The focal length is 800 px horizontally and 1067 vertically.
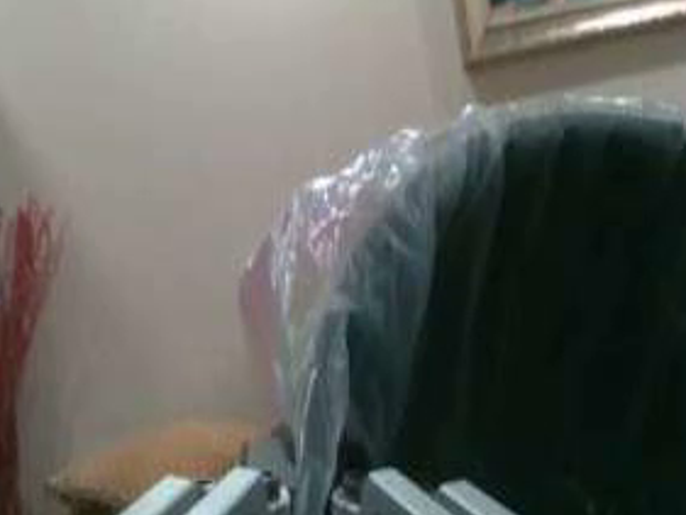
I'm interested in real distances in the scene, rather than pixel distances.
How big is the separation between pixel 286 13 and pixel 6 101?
0.872 m

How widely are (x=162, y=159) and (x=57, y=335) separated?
0.497 meters

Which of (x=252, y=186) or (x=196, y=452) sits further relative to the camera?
(x=252, y=186)

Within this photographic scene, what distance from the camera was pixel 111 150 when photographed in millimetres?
2292

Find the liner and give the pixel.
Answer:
[325,247]

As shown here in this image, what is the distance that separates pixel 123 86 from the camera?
229.8cm

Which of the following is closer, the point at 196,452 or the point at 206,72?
the point at 196,452

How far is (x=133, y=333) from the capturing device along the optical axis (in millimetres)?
2280

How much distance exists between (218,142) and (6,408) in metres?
0.815

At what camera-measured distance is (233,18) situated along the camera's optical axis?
7.600 feet

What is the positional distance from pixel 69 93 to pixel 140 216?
354mm

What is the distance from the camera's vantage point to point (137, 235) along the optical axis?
2288 mm

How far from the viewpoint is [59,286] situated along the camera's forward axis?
227.5 centimetres

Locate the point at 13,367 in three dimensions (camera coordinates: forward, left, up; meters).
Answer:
(2.105, 0.907, -0.226)

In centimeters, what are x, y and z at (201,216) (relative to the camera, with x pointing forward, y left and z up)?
(229.7, 42.0, 9.4)

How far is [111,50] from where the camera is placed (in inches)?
90.52

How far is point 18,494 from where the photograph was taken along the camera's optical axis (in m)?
2.062
